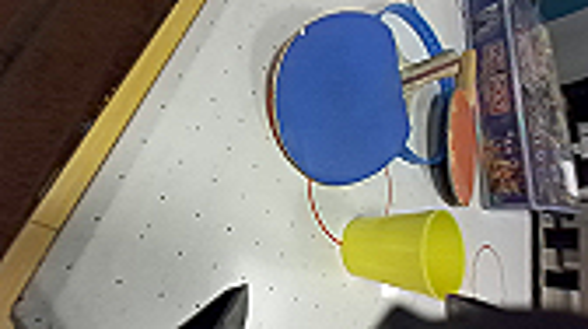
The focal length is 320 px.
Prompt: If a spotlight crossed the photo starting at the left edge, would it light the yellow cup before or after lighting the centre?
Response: after

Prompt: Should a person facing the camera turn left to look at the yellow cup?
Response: yes

